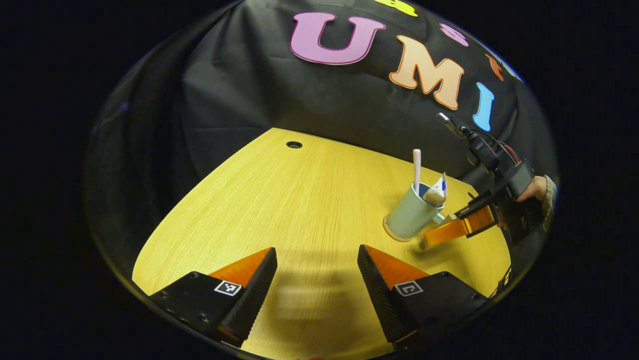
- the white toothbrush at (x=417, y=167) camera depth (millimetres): 254
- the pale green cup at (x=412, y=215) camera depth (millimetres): 255
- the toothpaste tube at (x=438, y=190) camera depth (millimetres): 202
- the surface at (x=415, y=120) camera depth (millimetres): 477
